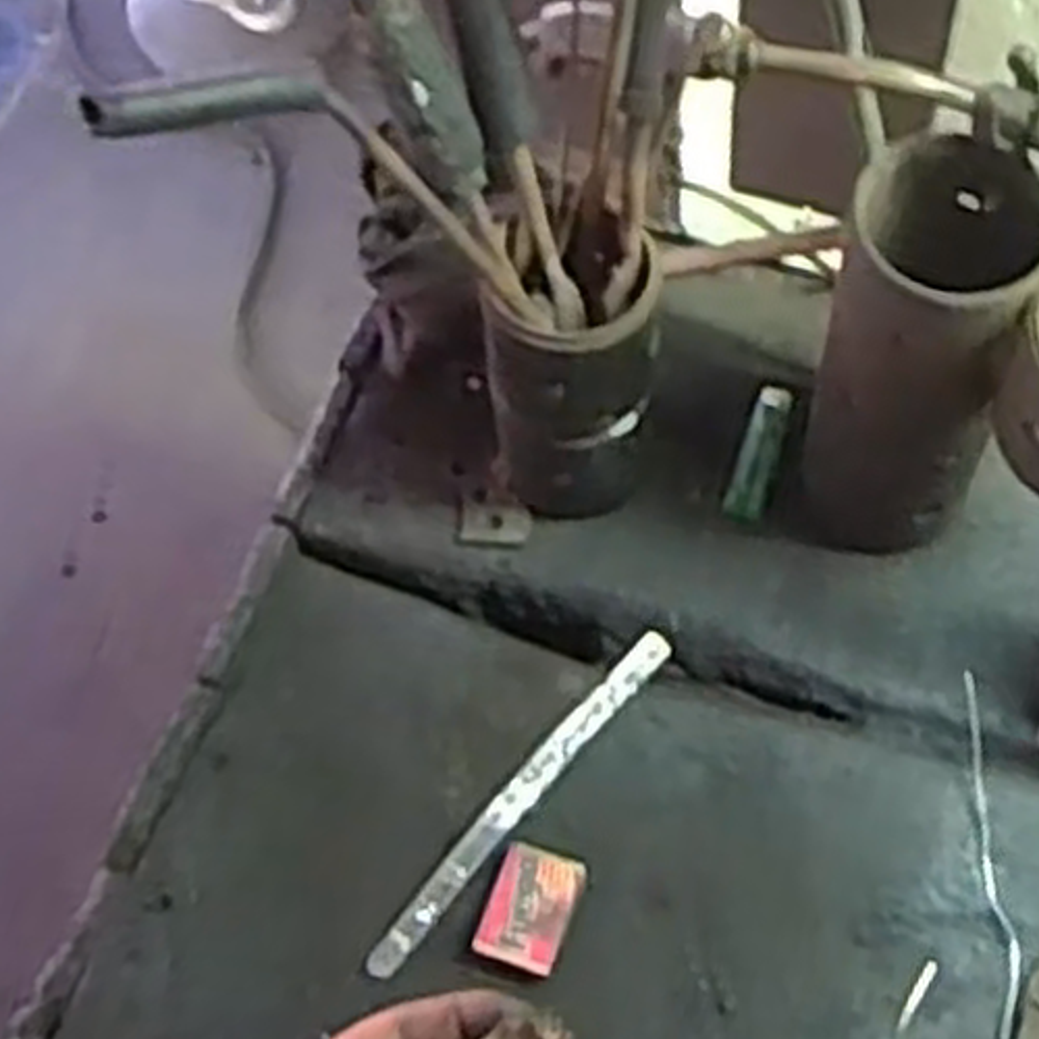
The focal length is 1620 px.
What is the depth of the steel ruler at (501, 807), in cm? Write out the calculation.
Opposite edges: (663, 634), (368, 973)
Physical size ≈ 22.0 cm
Size in pixels = √((663 − 368)² + (973 − 634)²) = 449 px
Depth = focal length × physical size / size in pixels = 1620 × 22.0 / 449 = 79.4 cm
